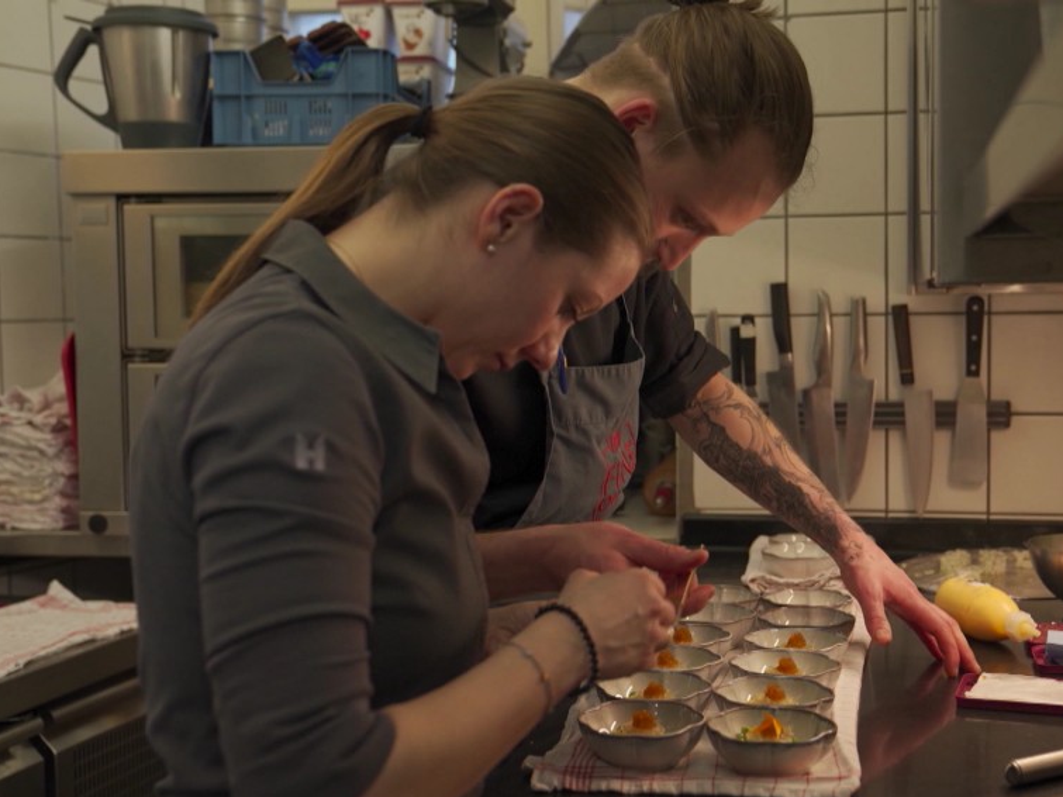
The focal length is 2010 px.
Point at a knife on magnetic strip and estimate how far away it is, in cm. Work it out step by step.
Pixel: (914, 413)
Edges: (901, 304), (924, 513)
Span in pixels = √((924 - 901)² + (513 - 304)²) = 210 px
Physical span ≈ 33.0 cm
Depth = focal length · physical span / span in pixels = 2010 · 33.0 / 210 = 315.9 cm
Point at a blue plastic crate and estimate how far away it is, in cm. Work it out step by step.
Pixel: (296, 100)
Edges: (211, 111), (397, 83)
Span in pixels = √((397 - 211)² + (111 - 83)²) = 188 px
Physical span ≈ 32.3 cm
Depth = focal length · physical span / span in pixels = 2010 · 32.3 / 188 = 345.3 cm
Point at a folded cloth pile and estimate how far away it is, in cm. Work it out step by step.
Pixel: (24, 461)
Edges: (23, 528), (27, 389)
Span in pixels = √((27 - 23)² + (528 - 389)²) = 139 px
Physical span ≈ 24.2 cm
Depth = focal length · physical span / span in pixels = 2010 · 24.2 / 139 = 349.9 cm
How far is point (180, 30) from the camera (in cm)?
344.8
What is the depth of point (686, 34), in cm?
226.0
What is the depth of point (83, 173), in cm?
341.6
